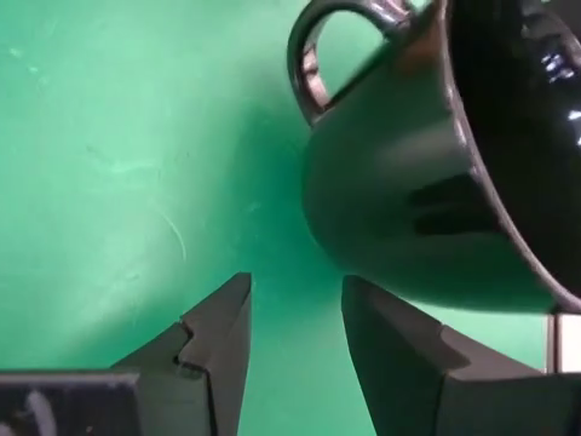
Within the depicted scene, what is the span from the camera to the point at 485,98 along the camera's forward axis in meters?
0.17

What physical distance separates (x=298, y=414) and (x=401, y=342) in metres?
0.11

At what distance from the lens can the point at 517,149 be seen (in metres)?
0.17

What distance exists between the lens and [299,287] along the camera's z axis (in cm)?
18.0

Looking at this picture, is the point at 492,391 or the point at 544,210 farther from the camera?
the point at 544,210

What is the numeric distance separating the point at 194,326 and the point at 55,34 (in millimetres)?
131

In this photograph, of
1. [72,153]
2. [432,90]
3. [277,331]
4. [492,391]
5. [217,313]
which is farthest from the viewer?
[277,331]

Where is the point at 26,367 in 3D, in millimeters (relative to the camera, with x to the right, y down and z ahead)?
(-79, 45, 111)

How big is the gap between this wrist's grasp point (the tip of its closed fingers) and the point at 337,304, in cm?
8.7

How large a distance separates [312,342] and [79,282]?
102 millimetres

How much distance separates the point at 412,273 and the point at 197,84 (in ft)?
0.39

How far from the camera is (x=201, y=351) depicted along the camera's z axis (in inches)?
2.43

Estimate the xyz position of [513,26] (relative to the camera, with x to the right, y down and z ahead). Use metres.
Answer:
(0.082, -0.070, 0.149)

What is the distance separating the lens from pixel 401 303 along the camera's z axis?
0.09 meters

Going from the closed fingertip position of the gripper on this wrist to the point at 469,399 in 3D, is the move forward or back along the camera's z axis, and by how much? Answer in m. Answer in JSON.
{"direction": "back", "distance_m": 0.057}

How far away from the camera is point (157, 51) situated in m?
0.16

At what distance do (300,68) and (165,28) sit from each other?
67 millimetres

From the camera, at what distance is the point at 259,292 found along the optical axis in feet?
0.55

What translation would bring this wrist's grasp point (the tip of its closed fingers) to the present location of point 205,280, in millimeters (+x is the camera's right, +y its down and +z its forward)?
(-36, 4, 43)

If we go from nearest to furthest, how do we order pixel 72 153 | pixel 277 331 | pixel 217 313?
1. pixel 217 313
2. pixel 72 153
3. pixel 277 331

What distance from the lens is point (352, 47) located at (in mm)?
237

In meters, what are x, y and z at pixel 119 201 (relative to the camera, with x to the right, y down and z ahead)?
(-0.063, -0.006, 0.139)

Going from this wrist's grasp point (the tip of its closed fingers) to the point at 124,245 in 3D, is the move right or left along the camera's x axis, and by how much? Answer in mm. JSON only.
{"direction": "left", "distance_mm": 62}

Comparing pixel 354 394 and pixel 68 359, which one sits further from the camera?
pixel 354 394

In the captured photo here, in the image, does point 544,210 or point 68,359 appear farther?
point 544,210

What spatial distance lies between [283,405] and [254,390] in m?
0.02

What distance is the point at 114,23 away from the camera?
15.4 cm
